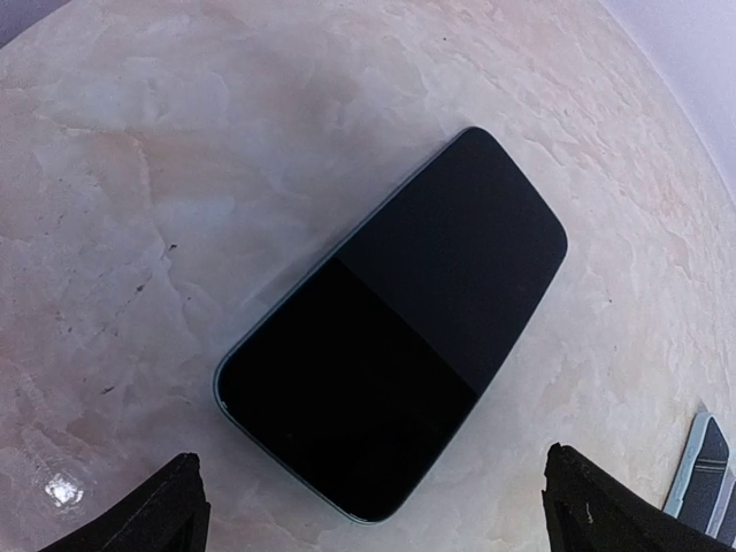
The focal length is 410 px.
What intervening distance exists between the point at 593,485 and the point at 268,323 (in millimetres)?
91

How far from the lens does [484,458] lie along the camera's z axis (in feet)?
0.453

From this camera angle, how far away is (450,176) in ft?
0.480

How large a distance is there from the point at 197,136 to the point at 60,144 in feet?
0.163

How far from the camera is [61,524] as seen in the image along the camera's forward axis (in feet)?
0.266

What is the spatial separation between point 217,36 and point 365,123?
0.228ft

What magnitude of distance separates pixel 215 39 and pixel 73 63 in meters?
0.057

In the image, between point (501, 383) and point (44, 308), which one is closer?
point (44, 308)

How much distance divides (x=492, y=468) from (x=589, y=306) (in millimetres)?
91

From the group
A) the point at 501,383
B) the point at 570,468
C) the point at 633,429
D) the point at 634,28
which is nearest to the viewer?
the point at 570,468

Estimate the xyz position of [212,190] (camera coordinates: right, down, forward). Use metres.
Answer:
(-0.050, -0.027, 0.121)

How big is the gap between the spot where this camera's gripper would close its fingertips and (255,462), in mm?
39

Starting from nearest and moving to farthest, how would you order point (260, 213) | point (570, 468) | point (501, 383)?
point (570, 468), point (260, 213), point (501, 383)

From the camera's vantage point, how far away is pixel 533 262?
0.507ft

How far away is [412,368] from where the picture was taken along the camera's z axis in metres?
0.124

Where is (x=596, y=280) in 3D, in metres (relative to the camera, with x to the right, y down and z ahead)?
(0.113, 0.002, 0.181)

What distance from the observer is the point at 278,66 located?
5.49 inches

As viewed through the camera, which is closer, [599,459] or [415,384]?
[415,384]

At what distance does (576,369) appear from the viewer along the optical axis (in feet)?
0.539

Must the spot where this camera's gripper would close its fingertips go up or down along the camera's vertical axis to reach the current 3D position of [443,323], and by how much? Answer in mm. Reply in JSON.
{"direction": "up", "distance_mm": 35}

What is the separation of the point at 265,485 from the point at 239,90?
0.438ft

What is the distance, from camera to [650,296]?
0.201 metres

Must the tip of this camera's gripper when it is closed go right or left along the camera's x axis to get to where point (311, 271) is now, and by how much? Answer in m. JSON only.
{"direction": "left", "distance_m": 0.018}

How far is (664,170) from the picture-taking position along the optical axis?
0.243m

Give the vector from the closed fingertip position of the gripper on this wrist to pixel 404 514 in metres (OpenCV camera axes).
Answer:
(0.011, 0.031, 0.028)

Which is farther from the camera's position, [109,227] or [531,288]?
[531,288]

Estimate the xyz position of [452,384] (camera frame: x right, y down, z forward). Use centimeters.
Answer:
(2.7, 3.5, 12.8)
